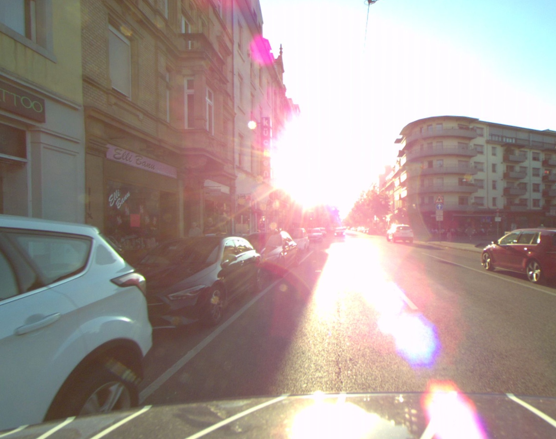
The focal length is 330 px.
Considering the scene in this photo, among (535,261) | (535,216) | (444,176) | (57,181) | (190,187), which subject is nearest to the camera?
(535,261)

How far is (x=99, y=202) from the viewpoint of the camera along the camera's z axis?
32.2ft

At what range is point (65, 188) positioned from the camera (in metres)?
8.95

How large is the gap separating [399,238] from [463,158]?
92.0ft

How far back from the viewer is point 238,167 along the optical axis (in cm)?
2115

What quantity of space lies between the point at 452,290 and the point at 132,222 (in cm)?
1069

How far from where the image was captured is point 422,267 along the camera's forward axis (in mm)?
11539

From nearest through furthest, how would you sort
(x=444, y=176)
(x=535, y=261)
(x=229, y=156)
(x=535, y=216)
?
(x=535, y=261) → (x=229, y=156) → (x=444, y=176) → (x=535, y=216)

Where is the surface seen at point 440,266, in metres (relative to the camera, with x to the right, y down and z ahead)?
(6.51, 1.87, 11.90)

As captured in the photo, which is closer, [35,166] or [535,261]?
[535,261]

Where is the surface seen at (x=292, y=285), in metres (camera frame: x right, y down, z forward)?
(0.51, 1.93, 9.58)

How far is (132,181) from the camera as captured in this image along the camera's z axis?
442 inches

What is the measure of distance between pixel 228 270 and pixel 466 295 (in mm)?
5326

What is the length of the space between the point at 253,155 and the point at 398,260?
48.6ft

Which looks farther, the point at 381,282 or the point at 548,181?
the point at 548,181

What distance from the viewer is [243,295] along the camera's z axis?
7.60 m

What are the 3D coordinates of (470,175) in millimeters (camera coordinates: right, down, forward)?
(30344, -7007, 46338)

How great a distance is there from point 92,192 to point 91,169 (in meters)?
0.57

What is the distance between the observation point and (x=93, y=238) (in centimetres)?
962

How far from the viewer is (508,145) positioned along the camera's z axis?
48446 mm

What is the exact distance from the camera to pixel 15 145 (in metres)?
8.12

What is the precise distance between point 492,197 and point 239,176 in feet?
149

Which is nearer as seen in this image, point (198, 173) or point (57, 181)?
point (57, 181)
